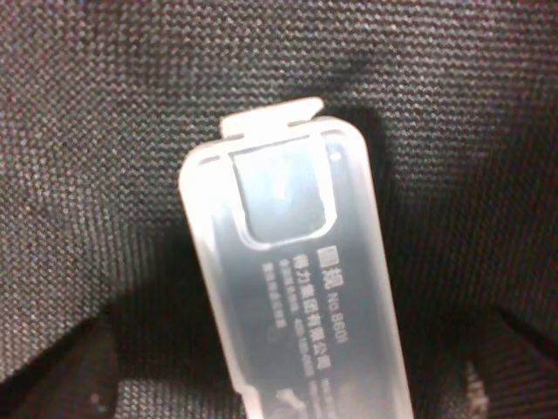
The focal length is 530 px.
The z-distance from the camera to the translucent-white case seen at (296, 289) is 9.5 cm.
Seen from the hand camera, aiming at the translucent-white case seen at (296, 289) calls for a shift up.
